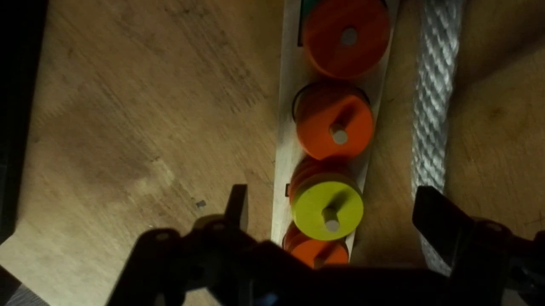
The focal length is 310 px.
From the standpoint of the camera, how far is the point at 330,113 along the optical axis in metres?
0.144

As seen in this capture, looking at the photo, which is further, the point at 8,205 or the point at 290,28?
the point at 8,205

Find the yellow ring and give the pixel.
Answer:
[314,212]

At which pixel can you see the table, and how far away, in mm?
[127,127], 179 mm

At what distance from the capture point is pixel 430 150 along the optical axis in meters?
0.174

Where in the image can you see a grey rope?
(432, 106)

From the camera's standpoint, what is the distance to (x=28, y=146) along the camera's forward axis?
0.182 m

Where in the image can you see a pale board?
[285,127]

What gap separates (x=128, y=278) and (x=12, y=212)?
16.2 centimetres

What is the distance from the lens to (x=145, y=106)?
174 millimetres

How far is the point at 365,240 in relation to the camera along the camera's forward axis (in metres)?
0.215

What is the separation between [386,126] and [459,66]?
48 mm

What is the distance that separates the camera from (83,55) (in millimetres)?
162

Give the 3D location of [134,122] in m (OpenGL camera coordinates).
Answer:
(-0.079, 0.018, -0.177)

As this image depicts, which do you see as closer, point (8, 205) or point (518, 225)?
point (8, 205)

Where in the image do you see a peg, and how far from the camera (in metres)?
(331,225), 0.148 metres

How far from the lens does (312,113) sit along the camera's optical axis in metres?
0.145

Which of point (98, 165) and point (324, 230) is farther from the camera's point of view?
point (98, 165)

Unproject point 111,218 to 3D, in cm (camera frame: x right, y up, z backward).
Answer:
(-10.5, -4.1, -20.3)

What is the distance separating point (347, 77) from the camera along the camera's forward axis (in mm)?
139

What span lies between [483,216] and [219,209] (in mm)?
176

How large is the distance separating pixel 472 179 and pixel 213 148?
0.163 m

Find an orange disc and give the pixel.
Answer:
(315, 127)
